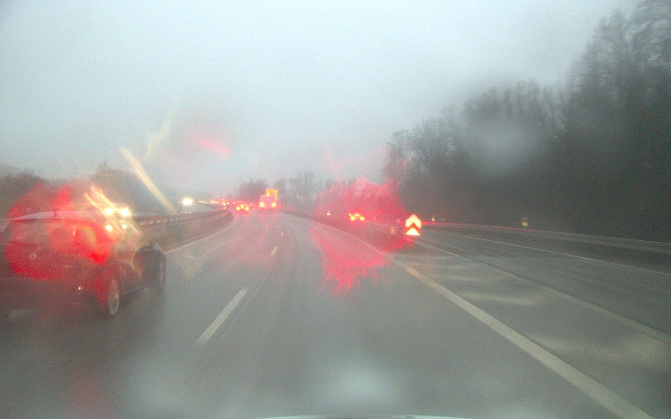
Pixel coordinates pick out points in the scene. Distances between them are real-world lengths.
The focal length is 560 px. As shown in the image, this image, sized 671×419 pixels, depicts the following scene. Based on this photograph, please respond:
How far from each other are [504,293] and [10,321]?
7.38 meters

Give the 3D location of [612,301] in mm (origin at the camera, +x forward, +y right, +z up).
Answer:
(9249, 4441, -1491)

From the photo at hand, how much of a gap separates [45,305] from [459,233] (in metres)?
16.7

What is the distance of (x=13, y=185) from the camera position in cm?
4414

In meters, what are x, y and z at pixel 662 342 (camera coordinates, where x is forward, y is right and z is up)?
(6.49, 3.70, -1.50)

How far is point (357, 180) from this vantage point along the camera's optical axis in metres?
21.2

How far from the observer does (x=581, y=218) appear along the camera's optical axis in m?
31.4

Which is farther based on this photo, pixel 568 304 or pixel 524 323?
pixel 568 304

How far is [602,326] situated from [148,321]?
6056 mm

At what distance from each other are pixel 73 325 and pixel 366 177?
1562cm

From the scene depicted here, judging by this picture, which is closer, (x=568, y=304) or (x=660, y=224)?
(x=568, y=304)

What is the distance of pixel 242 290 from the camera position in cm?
1029

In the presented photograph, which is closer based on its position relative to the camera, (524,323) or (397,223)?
(524,323)

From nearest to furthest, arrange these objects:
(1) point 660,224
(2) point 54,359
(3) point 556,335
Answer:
(2) point 54,359 → (3) point 556,335 → (1) point 660,224

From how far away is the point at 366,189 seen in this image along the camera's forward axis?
69.6 ft

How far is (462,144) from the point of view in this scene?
20.8 meters

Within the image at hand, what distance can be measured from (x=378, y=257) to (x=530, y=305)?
1213 centimetres

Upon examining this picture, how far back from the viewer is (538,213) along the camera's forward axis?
28941 mm

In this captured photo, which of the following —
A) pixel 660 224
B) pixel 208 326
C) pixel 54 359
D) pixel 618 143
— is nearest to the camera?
pixel 54 359

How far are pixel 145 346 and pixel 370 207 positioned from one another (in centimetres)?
1555

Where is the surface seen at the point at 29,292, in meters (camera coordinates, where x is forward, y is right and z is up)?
(5.87, -3.24, -0.86)

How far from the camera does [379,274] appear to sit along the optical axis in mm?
21111

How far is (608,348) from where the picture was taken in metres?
6.16
